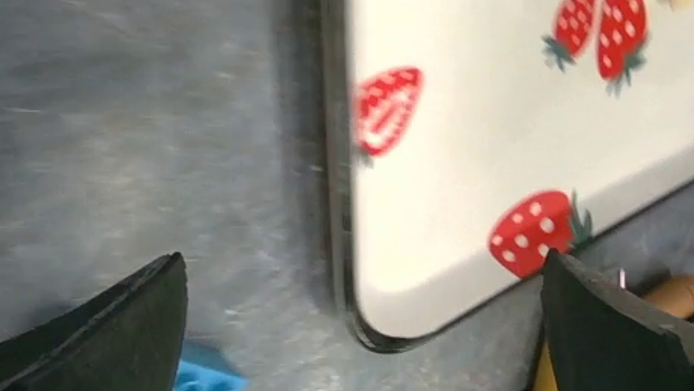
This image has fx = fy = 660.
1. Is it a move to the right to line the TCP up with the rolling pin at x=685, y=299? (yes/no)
Yes
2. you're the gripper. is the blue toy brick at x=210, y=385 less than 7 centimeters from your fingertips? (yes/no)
No
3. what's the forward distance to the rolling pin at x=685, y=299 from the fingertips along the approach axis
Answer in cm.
The rolling pin at x=685, y=299: 15.7 centimeters.
